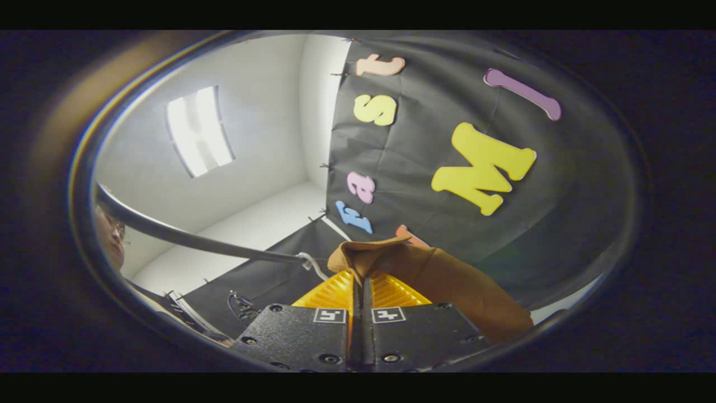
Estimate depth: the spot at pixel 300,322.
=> ~5.9 centimetres.
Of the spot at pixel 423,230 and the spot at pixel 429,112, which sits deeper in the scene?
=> The spot at pixel 423,230.
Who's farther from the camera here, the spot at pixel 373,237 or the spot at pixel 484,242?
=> The spot at pixel 373,237.
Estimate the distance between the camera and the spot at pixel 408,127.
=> ~50.9 centimetres.
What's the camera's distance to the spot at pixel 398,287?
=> ~10.3 centimetres.
